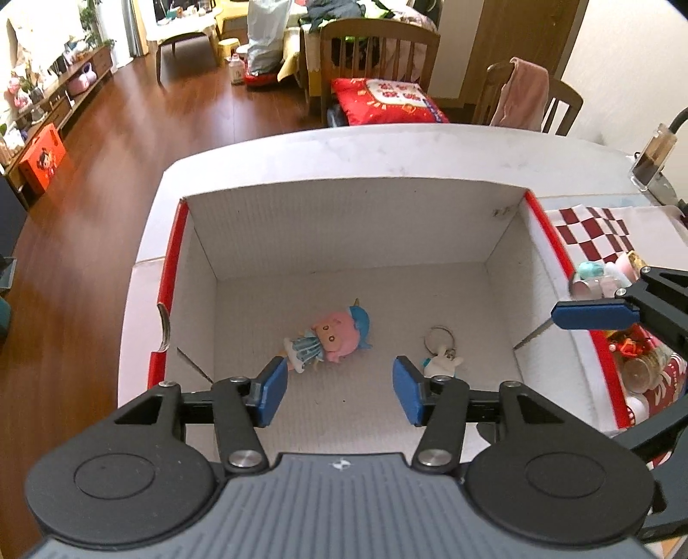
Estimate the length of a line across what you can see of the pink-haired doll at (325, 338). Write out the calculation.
Physical size ~ 3.4 cm
Endpoints: (317, 322), (338, 361)
Size in the image = sqrt((338 - 317)**2 + (361 - 322)**2) = 44 px
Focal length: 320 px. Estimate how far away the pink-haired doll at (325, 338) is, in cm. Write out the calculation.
Distance = focal length * physical size / size in the image = 320 * 3.4 / 44 = 24.7 cm
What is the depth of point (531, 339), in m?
0.241
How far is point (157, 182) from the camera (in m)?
1.461
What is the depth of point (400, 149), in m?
0.422
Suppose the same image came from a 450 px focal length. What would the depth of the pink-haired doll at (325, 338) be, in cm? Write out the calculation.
Distance = focal length * physical size / size in the image = 450 * 3.4 / 44 = 34.8 cm
